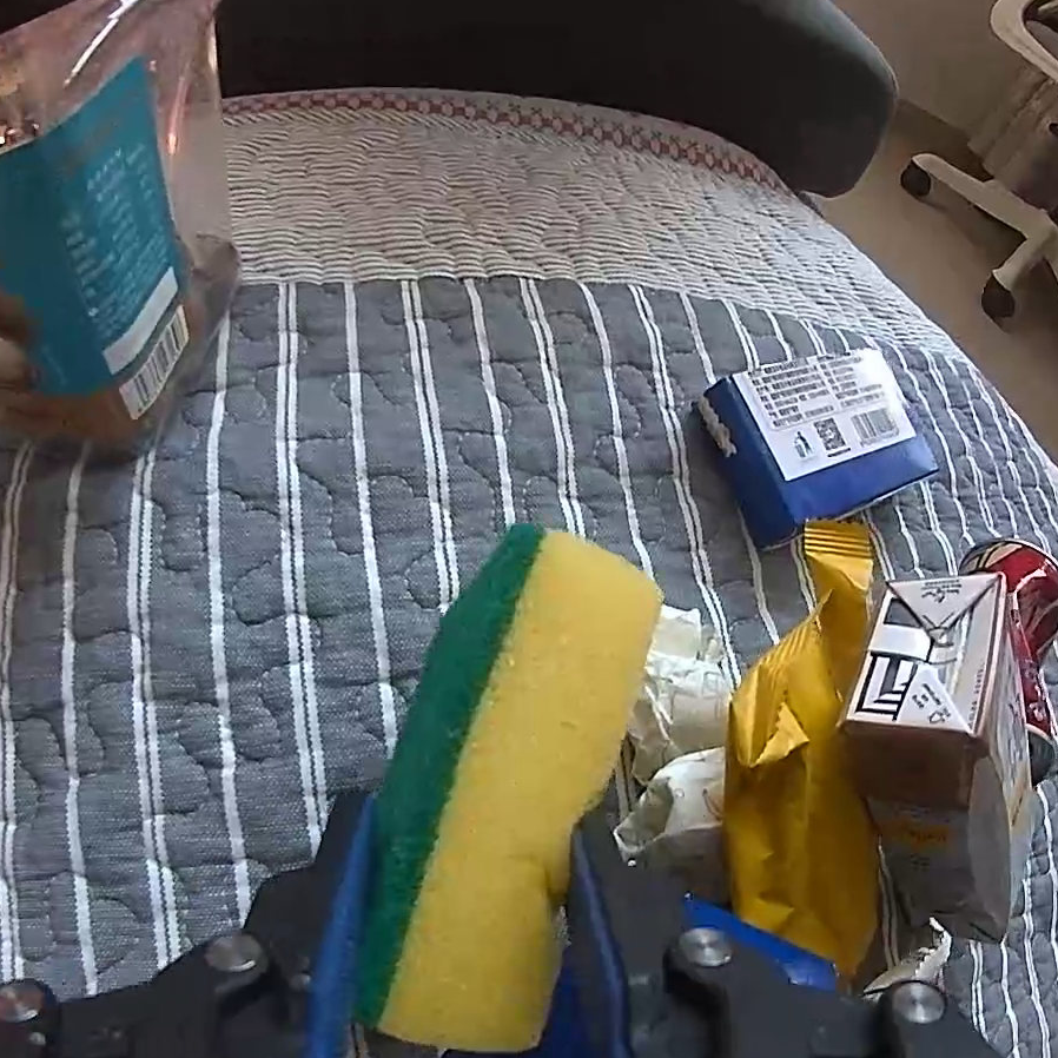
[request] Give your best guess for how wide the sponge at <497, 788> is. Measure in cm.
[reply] ~3.4 cm.
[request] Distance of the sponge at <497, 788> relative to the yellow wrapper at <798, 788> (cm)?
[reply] ~7.5 cm.
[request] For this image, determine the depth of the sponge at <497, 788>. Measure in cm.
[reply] ~11.5 cm.
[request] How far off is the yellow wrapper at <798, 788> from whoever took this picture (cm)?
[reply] ~14.5 cm.
